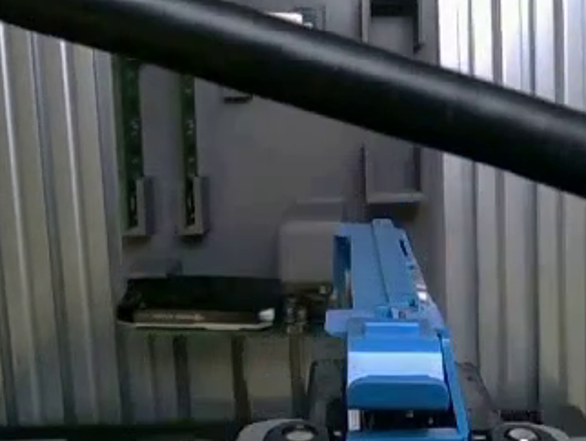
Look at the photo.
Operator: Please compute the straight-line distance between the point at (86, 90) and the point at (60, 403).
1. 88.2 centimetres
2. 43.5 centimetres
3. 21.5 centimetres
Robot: 3
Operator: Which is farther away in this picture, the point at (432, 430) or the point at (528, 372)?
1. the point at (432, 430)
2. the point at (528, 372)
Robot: 2
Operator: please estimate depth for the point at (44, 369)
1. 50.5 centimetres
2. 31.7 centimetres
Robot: 1
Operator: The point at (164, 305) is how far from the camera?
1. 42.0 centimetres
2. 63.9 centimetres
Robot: 1
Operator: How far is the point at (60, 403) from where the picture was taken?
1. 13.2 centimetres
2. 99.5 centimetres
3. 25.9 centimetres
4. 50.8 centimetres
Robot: 4
